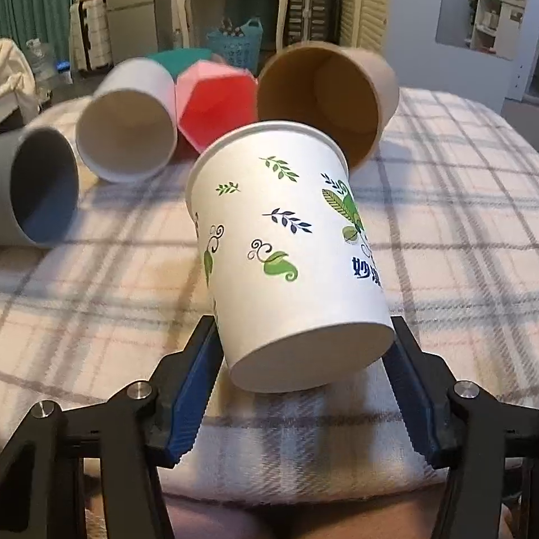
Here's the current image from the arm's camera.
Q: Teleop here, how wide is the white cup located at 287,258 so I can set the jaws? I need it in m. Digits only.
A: 0.052
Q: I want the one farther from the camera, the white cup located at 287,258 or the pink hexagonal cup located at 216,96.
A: pink hexagonal cup
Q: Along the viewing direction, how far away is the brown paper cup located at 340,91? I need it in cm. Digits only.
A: 25.8
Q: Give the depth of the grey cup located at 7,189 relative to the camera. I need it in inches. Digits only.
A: 4.9
